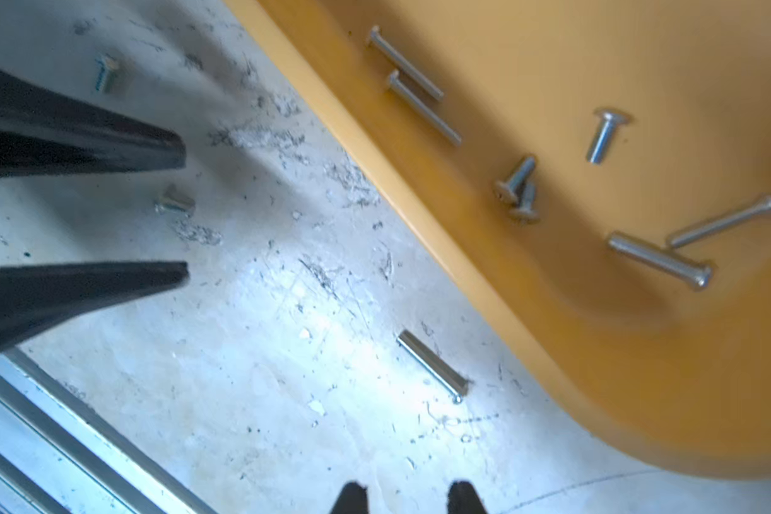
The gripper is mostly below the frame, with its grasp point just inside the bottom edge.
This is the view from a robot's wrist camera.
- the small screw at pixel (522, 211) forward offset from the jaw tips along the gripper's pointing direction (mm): 73
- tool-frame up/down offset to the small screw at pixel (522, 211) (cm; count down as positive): -4.0
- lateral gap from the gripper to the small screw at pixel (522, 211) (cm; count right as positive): +4.5
